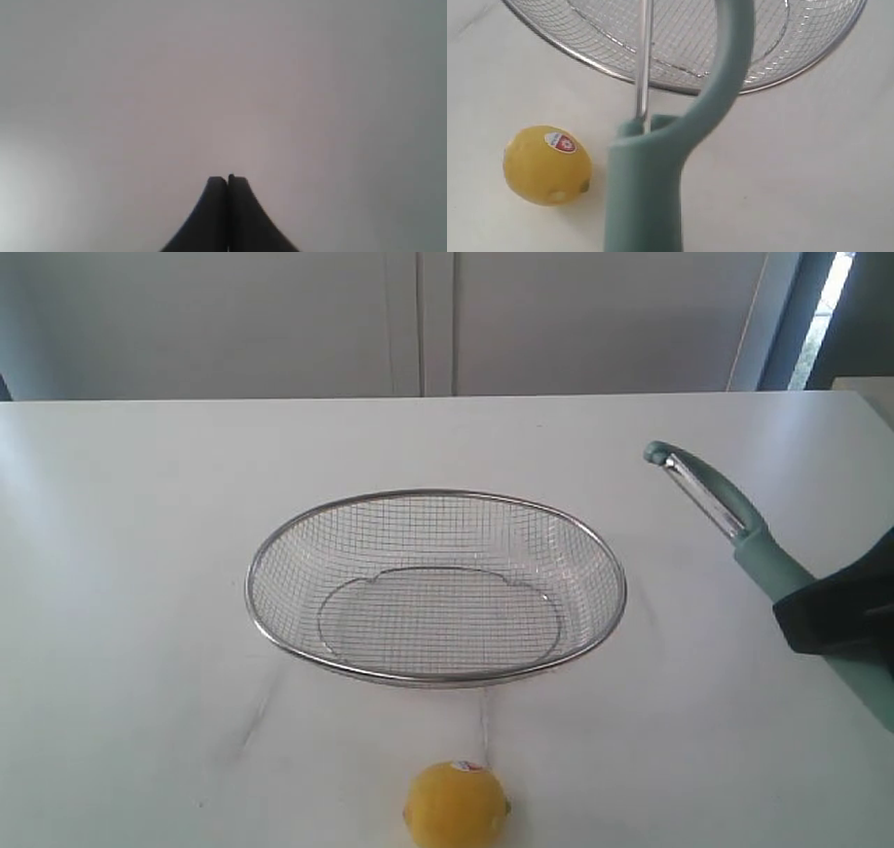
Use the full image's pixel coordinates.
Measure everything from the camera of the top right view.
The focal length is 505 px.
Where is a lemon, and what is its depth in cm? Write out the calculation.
Pixel: (547, 164)
Endpoints: (504, 165), (592, 165)
Apparent span = 592 - 504 = 88 px
True span ~ 6.1 cm
Distance from the camera = focal length * true span / apparent span = 505 * 6.1 / 88 = 35.0 cm
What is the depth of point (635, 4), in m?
0.425
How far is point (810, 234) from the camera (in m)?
0.350
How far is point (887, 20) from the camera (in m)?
0.386
